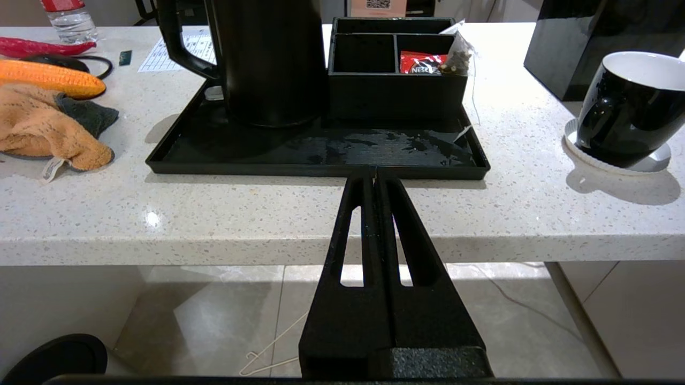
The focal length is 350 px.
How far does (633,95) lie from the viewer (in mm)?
321

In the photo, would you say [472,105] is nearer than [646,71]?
No

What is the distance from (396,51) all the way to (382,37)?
30 mm

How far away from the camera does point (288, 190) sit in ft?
1.130

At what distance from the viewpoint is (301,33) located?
368 millimetres

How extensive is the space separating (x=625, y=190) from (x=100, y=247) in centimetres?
48.7

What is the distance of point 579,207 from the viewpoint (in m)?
0.321

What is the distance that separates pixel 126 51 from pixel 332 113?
1.516ft

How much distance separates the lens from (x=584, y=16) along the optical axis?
434 millimetres

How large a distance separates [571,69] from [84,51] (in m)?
0.785

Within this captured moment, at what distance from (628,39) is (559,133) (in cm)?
16.3

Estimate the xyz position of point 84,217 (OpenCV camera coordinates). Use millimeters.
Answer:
(-233, 20, 311)

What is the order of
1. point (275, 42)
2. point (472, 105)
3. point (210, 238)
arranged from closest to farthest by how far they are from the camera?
point (210, 238) → point (275, 42) → point (472, 105)

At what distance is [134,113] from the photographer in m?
0.457

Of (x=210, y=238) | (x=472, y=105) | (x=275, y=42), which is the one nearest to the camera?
(x=210, y=238)

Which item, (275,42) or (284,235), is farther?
(275,42)

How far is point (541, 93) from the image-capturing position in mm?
476

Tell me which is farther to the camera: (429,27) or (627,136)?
(429,27)

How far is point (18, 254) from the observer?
0.300 meters

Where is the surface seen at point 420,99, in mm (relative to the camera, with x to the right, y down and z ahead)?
(95, -116, 421)

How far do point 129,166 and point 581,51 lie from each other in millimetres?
563

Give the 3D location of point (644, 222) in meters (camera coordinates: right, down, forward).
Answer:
(0.268, 0.024, 0.305)

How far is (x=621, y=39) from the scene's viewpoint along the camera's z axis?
432mm
